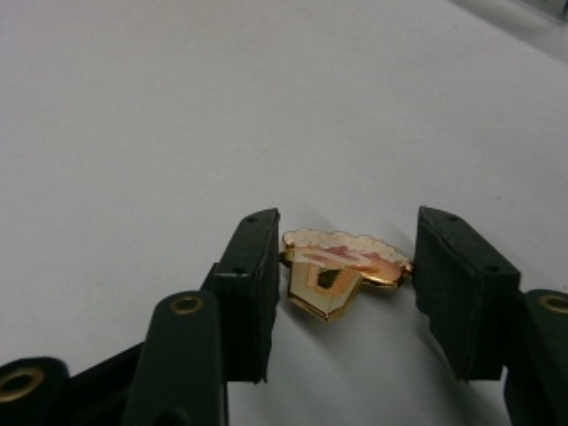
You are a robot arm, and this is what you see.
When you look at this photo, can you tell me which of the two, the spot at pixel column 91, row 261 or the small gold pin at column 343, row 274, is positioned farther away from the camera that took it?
Probably the spot at pixel column 91, row 261.
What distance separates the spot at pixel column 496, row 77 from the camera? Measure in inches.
The depth is 5.5 inches.
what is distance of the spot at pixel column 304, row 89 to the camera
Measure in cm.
That's 15.1 centimeters.
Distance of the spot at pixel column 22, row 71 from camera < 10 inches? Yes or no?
yes
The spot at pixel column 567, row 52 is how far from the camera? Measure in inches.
Roughly 5.5 inches.
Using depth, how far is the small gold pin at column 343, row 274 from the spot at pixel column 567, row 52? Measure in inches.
About 5.2 inches.
